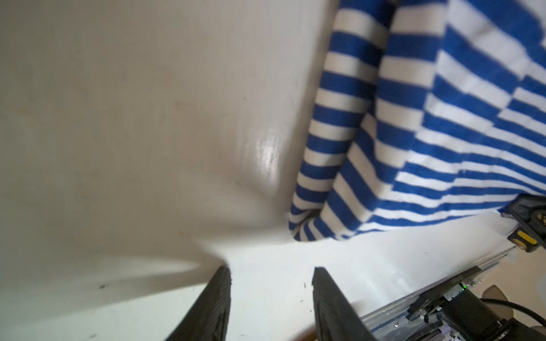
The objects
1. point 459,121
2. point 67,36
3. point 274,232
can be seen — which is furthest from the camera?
point 274,232

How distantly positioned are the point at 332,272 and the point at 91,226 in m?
0.147

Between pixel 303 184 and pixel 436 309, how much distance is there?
1.545 ft

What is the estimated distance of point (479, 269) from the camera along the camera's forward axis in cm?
38.6

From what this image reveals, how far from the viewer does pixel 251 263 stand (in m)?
0.102

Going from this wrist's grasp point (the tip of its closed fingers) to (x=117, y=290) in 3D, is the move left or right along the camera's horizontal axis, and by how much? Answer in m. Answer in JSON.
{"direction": "left", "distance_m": 0.063}

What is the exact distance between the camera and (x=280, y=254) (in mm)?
108

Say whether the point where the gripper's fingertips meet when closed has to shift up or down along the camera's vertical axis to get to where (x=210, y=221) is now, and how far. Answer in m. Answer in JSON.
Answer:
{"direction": "up", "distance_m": 0.031}

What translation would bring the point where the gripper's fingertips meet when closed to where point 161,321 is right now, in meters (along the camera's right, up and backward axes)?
(-0.057, -0.022, -0.004)

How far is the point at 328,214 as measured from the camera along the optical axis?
2.97 inches

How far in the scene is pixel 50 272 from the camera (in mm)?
63

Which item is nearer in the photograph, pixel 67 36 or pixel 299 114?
pixel 67 36

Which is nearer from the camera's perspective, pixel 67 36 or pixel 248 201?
pixel 67 36

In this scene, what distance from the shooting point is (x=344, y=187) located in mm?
71

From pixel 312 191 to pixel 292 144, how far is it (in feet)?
0.067

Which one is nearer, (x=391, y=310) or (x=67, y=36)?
(x=67, y=36)

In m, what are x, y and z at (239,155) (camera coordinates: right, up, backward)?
(-0.012, 0.005, -0.067)

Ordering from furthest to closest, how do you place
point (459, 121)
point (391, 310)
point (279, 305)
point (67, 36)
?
point (391, 310) > point (279, 305) > point (459, 121) > point (67, 36)

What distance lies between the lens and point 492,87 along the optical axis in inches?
2.40

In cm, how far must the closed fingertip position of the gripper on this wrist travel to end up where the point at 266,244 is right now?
1.6

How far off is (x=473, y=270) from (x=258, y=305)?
1.599 ft

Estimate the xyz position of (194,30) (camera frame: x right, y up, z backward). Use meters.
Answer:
(-0.018, 0.031, -0.045)

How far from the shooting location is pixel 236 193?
0.248ft

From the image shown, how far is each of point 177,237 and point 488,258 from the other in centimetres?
60.6

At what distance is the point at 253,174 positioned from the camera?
0.074 m

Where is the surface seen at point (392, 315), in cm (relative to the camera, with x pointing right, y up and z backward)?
(19.7, -22.1, -31.0)

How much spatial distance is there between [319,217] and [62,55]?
85 mm
